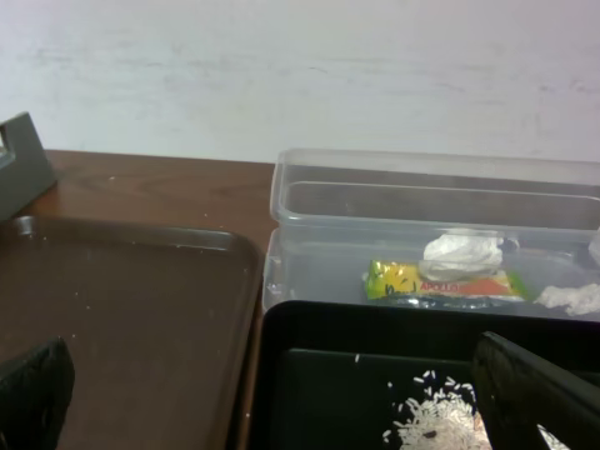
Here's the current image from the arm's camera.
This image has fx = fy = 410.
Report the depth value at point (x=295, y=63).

55.1 centimeters, roughly.

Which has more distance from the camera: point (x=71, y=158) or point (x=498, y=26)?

Point (x=71, y=158), it's more distant.

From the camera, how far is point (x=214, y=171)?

Depth: 58.5 centimeters.

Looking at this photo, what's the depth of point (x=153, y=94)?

About 57.8 centimeters.

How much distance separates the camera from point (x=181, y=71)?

Somewhere near 56.1 centimeters.

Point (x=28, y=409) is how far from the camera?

It's roughly 7.6 centimeters from the lens.

